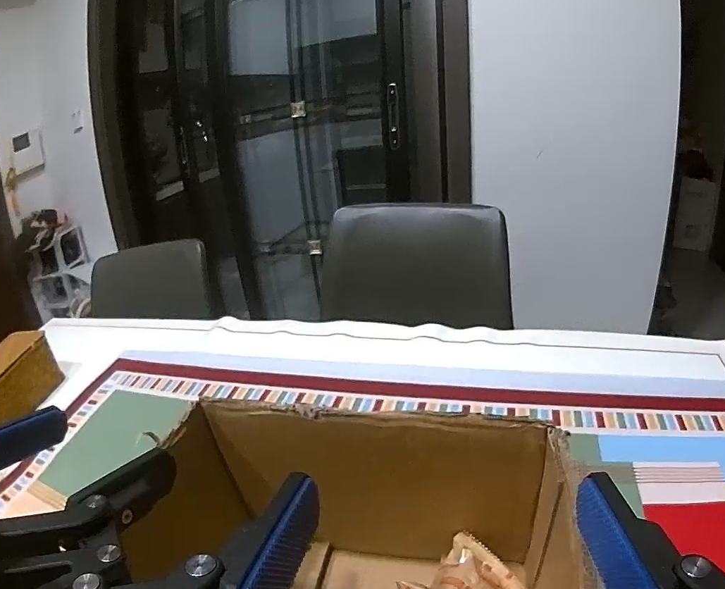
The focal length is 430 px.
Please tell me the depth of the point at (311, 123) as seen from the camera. The point at (311, 123) sits about 142.7 cm away.
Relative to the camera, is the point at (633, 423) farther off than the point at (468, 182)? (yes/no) No
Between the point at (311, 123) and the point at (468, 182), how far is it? Just about 59.1 cm.
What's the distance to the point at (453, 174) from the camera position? The camera is 123.2 cm from the point at (453, 174).
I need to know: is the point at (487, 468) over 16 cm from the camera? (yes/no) Yes
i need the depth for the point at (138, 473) It's about 13.0 cm away.
